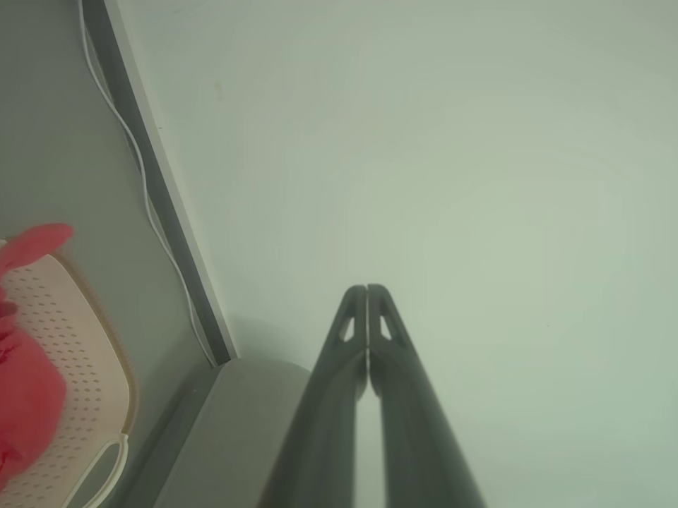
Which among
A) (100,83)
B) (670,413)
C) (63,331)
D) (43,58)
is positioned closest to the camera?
(63,331)

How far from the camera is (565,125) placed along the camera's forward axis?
0.59 meters

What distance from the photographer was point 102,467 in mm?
432

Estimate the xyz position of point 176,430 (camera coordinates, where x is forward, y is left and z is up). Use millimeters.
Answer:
(696, 322, -353)

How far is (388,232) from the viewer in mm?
748

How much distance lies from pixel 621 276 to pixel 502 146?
0.42 metres

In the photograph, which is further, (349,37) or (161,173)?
(161,173)

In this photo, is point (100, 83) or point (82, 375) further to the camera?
point (100, 83)

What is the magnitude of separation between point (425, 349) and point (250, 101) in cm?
69.8

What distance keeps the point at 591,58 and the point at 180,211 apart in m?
0.84

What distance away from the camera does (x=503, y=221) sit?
692 mm

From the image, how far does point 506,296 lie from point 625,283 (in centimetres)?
26.6

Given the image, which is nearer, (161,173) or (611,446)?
(161,173)

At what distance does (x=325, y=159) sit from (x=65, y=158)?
0.43 meters

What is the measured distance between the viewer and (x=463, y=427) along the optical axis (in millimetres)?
1002

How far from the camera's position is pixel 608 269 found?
699 mm

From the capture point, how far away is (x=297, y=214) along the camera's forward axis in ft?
2.50

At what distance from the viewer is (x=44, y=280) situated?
0.41m

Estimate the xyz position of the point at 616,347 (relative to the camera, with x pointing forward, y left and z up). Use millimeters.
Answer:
(778, -696, -234)

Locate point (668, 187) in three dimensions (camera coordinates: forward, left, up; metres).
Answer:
(0.607, -0.650, 0.135)

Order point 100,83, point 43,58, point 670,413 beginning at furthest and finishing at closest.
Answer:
point 670,413 > point 100,83 > point 43,58

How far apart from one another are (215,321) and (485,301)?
696mm

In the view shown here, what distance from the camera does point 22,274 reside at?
16.03 inches
